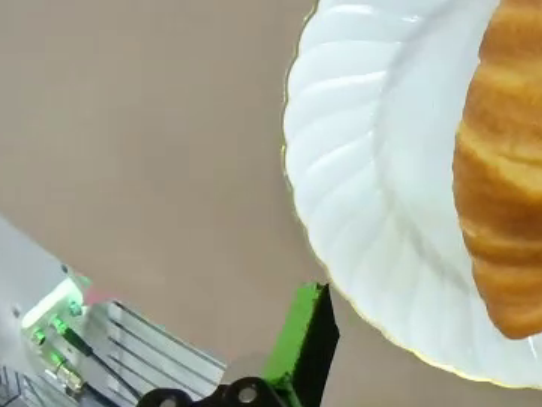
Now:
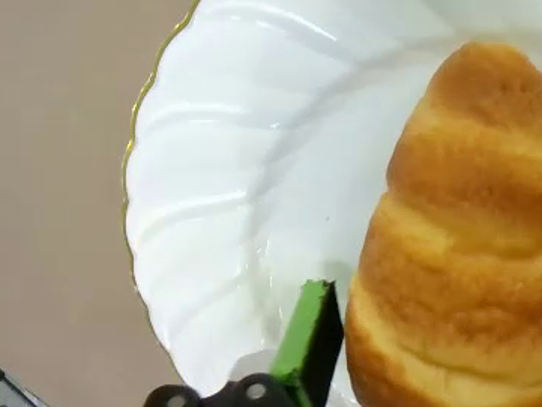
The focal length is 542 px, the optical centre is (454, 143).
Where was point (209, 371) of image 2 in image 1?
[334, 246]
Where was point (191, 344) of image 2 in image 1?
[322, 222]
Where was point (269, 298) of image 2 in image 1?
[390, 172]
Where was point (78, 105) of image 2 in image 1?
[237, 46]
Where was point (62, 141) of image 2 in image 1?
[219, 77]
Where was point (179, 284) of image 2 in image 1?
[318, 169]
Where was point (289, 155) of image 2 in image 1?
[408, 58]
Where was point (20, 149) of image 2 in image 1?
[176, 89]
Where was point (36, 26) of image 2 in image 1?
out of view
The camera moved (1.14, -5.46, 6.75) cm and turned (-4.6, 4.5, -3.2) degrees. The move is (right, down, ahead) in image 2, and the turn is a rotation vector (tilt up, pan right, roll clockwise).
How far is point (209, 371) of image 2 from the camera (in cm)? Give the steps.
Match in image 1: (334, 246)
Lens distortion: too large to triangulate
Depth by eye ≈ 16.0 cm
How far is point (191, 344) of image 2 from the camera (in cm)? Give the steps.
Match in image 1: (322, 222)
Lens distortion: too large to triangulate
Depth by eye ≈ 15.7 cm
